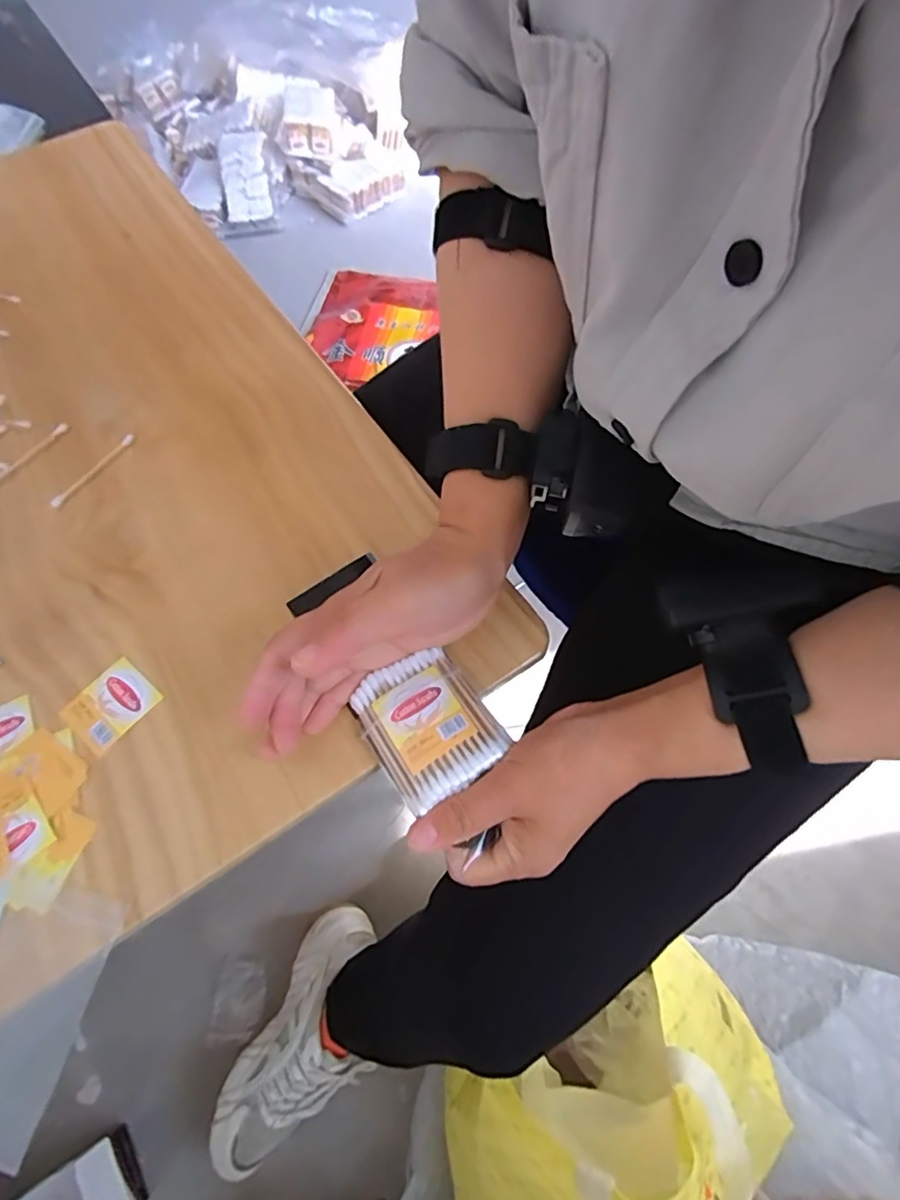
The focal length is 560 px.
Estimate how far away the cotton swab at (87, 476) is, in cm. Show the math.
Opposite edges: (51, 508), (134, 436)
Physical span ≈ 7.6 cm
Span in pixels = √((134 - 51)² + (508 - 436)²) = 110 px
Distance = focal length × physical span / span in pixels = 560 × 7.6 / 110 = 38.7 cm
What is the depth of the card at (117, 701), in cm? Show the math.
Opposite edges: (76, 740), (145, 677)
Physical span ≈ 5.2 cm
Span in pixels = √((145 - 76)² + (740 - 677)²) = 93 px
Distance = focal length × physical span / span in pixels = 560 × 5.2 / 93 = 31.3 cm
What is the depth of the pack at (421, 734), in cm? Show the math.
Opposite edges: (383, 667), (463, 790)
Physical span ≈ 7.4 cm
Span in pixels = √((463 - 383)² + (790 - 667)²) = 147 px
Distance = focal length × physical span / span in pixels = 560 × 7.4 / 147 = 28.2 cm
